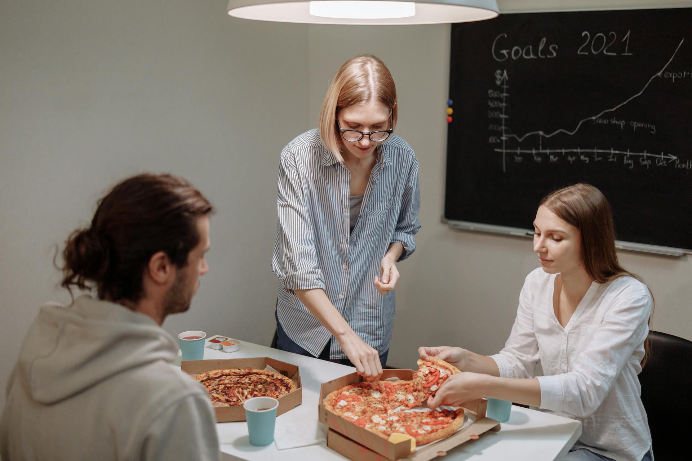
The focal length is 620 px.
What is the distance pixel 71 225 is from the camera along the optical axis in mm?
2623

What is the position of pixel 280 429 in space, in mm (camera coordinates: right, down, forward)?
(-164, 498, 1538)

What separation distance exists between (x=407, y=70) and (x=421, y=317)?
55.2 inches

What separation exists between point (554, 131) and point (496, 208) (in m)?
0.49

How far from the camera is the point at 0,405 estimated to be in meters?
2.47

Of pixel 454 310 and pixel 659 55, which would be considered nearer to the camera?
pixel 659 55

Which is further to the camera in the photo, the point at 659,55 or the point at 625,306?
the point at 659,55

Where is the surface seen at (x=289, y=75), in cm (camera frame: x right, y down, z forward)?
(-33, -91, 362)

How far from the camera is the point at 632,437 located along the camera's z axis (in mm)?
1688

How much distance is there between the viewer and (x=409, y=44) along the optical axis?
11.0 feet

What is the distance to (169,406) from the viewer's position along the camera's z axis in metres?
0.98

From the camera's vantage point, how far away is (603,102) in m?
2.86

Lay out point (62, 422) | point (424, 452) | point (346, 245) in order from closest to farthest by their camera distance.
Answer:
point (62, 422)
point (424, 452)
point (346, 245)

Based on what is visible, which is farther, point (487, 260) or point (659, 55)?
point (487, 260)

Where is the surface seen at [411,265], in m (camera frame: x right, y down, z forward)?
(0.38, 0.20, 3.56)

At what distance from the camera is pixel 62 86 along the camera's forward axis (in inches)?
98.0

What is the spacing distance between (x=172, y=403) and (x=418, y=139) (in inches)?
105

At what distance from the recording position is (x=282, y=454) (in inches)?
56.2

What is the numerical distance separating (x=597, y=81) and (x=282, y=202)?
1744 mm

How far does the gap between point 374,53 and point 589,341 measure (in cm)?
223

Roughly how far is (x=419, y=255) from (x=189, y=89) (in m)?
1.54

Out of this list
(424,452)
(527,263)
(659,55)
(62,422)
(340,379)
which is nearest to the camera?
(62,422)

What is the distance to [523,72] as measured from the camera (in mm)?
3037
